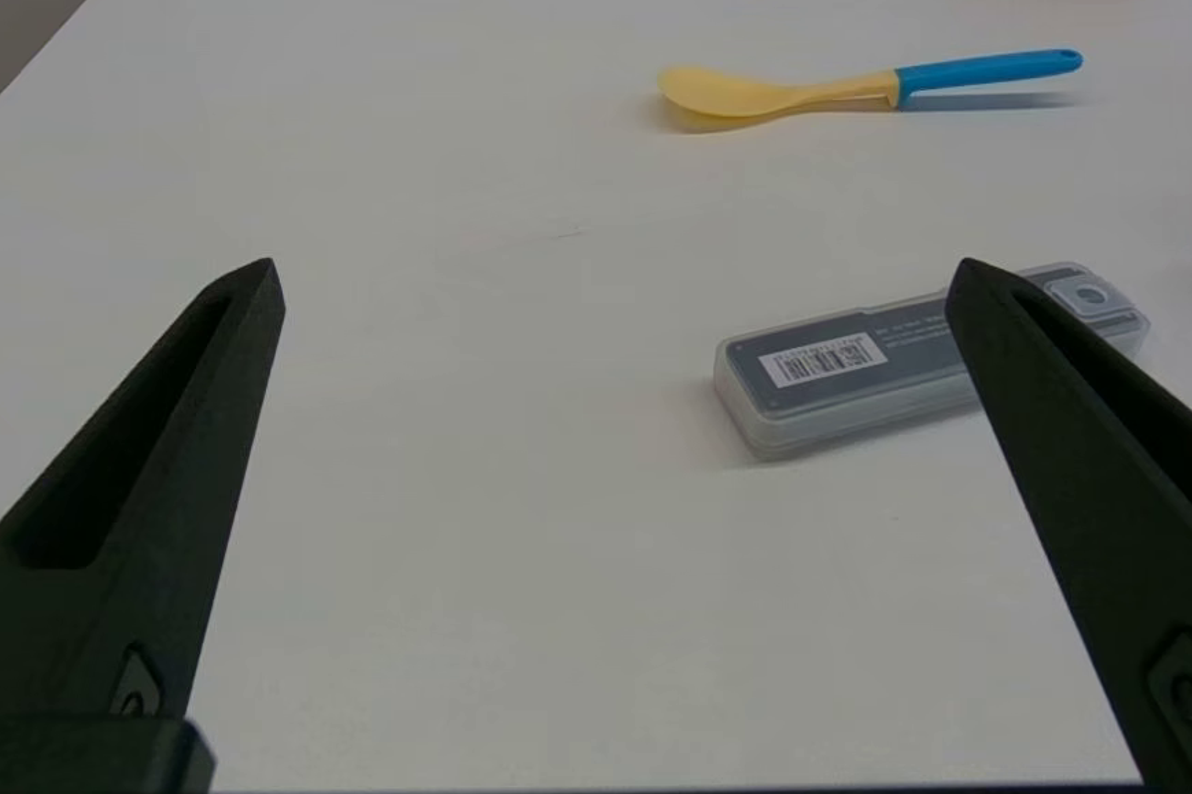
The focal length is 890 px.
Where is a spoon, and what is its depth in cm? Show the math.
Pixel: (708, 92)
Edges: (663, 94), (1037, 77)
Apparent span = sqrt((1037 - 663)**2 + (94 - 77)**2) = 374 px
Physical span ~ 15.9 cm
Distance from the camera = focal length * physical span / apparent span = 890 * 15.9 / 374 = 37.8 cm
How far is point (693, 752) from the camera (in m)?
0.185
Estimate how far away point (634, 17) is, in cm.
47.4
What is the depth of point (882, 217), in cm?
32.4
